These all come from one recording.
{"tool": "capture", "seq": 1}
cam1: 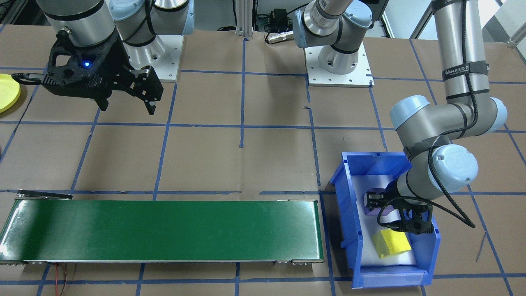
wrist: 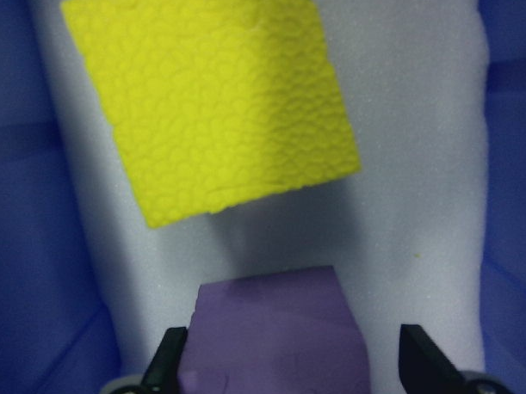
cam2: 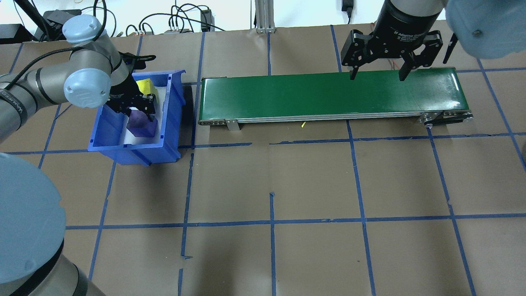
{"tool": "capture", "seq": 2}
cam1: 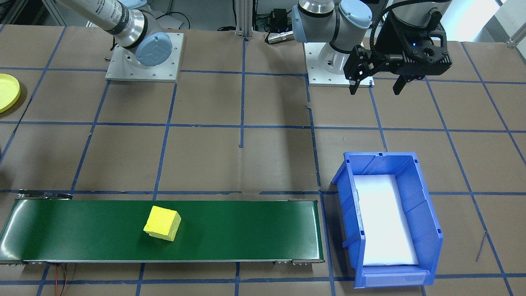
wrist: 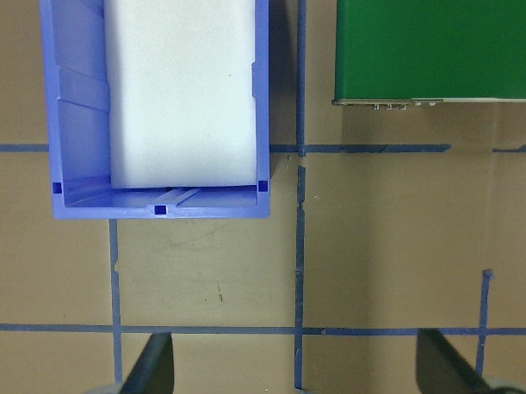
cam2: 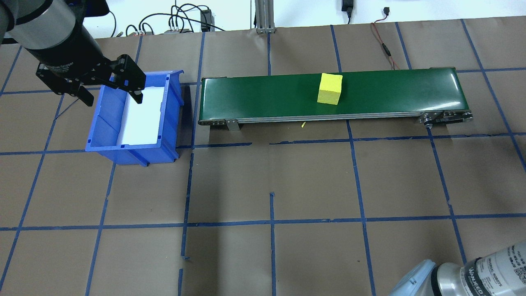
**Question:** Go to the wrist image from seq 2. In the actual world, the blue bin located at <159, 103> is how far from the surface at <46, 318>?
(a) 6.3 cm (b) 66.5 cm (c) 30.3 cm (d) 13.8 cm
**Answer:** c

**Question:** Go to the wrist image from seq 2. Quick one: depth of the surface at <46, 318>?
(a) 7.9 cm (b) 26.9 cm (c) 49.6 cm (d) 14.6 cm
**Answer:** c

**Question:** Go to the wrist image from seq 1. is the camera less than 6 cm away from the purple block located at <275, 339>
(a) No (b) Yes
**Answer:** a

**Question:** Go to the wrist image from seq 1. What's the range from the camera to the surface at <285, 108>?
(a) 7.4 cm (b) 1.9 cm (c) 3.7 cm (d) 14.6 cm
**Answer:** d

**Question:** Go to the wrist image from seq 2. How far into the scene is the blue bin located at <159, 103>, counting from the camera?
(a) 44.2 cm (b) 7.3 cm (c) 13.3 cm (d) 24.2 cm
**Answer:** a

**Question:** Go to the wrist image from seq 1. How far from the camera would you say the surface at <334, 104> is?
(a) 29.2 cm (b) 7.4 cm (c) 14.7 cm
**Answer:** c

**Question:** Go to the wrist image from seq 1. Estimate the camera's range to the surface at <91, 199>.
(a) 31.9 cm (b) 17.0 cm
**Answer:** b

